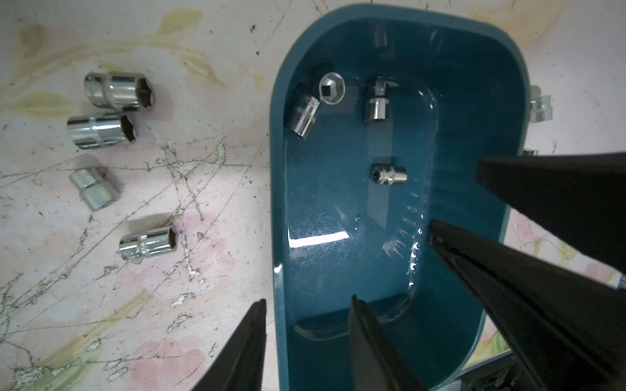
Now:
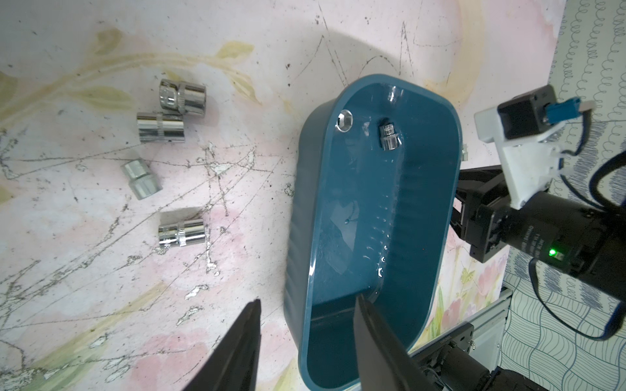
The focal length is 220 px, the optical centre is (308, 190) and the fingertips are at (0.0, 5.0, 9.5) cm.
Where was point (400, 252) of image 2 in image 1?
[436, 251]
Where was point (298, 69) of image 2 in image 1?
[268, 30]
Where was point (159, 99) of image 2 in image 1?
[88, 98]
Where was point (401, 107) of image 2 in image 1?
[424, 52]
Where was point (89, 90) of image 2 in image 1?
[26, 99]
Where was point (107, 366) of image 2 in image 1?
[106, 367]
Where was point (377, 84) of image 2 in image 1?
[353, 19]
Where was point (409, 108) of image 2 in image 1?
[437, 53]
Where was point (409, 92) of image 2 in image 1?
[410, 25]
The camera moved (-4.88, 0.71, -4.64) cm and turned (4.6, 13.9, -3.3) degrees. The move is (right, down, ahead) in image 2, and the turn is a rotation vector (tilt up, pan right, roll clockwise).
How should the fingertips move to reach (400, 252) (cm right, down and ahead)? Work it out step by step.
In image 1: (436, 251)
Lens distortion: small
Without the rotation = (436, 251) rotated by (-4.6, -13.9, 3.3) degrees = (371, 269)
Shift in x = 371 - 400 = -29 px
Pixels from centre = 371 - 308 = 63 px
Depth = (focal length * move right - pixels from centre * move ahead) / shift = (220 * (-4.88) - 63 * (-4.64)) / (-29) = (-1073.6 - (-292.32)) / (-29) = -781.28 / (-29) = 26.9 cm
Right of the camera ≈ 11.2 cm
Down from the camera ≈ 7.0 cm
Offset = (right, down, depth) - fingertips = (11.2, 7.0, 26.9) - (0.0, 5.0, 9.5) = (11.2, 2.0, 17.4) cm
Between the fingers? no
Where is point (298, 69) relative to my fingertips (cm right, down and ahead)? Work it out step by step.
In image 1: (268, 30)
Lens distortion: small
Without the rotation = (268, 30) rotated by (-4.6, -13.9, 3.3) degrees = (222, 42)
Shift in x = 222 - 298 = -76 px
Pixels from centre = 222 - 308 = -86 px
Depth = (focal length * move right - pixels from centre * move ahead) / shift = (220 * (-4.88) - (-86) * (-4.64)) / (-76) = (-1073.6 - 399.04) / (-76) = -1472.64 / (-76) = 19.4 cm
Right of the camera ≈ -0.9 cm
Down from the camera ≈ -10.0 cm
Offset = (right, down, depth) - fingertips = (-0.9, -10.0, 19.4) - (0.0, 5.0, 9.5) = (-0.9, -15.0, 9.9) cm
Between the fingers? no
